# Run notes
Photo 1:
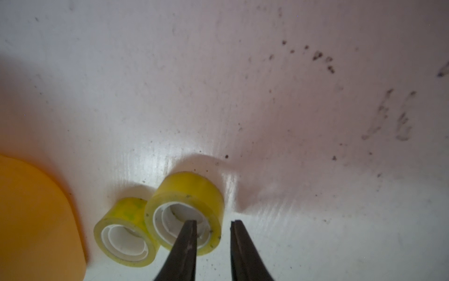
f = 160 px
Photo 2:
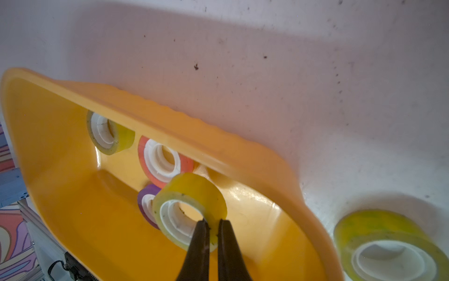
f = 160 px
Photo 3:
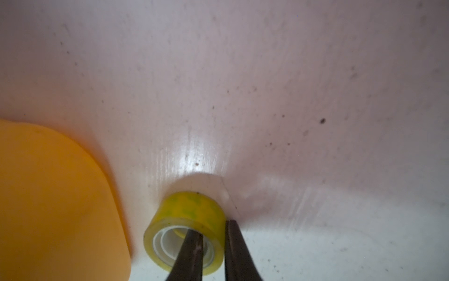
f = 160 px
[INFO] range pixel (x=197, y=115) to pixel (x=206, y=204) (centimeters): 4.6
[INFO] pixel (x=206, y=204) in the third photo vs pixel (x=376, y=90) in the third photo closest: pixel (x=376, y=90) in the third photo
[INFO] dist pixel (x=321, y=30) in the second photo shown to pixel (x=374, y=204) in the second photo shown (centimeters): 10.5
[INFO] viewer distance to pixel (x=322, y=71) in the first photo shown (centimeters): 6.8
